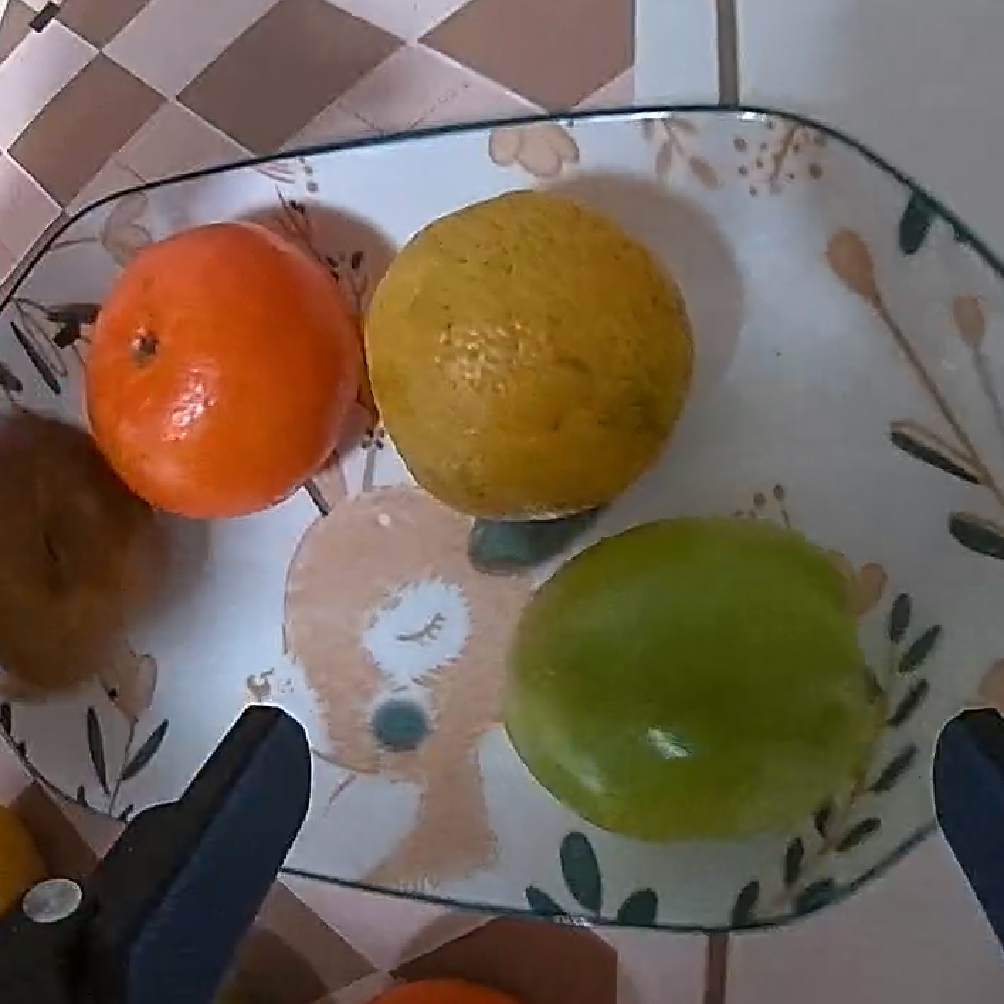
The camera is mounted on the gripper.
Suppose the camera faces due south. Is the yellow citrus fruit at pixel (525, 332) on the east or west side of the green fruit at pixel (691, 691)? east
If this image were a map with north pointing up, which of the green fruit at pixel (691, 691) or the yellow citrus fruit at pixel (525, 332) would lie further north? the yellow citrus fruit
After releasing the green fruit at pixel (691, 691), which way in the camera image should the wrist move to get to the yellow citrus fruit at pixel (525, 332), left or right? left
